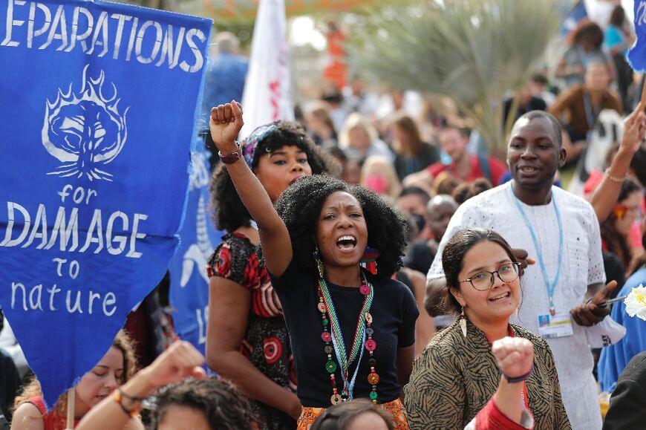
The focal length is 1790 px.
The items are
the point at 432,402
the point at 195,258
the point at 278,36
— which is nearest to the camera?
the point at 432,402

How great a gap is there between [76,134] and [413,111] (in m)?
20.6

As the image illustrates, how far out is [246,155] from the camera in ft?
28.0

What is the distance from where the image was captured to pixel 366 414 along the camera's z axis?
19.4 feet

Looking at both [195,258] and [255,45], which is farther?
[255,45]

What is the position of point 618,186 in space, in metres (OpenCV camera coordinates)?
(1.63, -0.16, 9.83)

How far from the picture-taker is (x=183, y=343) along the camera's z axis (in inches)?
202

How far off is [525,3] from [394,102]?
940 centimetres

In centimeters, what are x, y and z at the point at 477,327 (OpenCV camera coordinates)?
(58, 43, 677)

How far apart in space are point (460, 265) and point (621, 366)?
2.52 meters

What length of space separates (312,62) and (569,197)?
4101 centimetres

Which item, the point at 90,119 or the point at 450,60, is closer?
the point at 90,119

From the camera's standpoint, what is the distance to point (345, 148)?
66.0ft

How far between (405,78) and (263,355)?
10029 mm

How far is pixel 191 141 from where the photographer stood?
7205mm

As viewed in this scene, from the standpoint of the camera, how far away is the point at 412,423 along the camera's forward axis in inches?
254

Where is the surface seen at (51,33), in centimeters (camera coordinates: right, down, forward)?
(-105, -70, 691)

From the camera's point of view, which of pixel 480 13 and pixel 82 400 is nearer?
pixel 82 400

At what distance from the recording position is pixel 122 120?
23.2 feet

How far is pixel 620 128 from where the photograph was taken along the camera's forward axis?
15.4m

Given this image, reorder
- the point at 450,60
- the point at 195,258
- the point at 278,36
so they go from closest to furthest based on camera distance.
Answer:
the point at 195,258 < the point at 278,36 < the point at 450,60

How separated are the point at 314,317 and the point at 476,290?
0.66 metres

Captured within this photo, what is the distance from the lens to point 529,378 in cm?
660
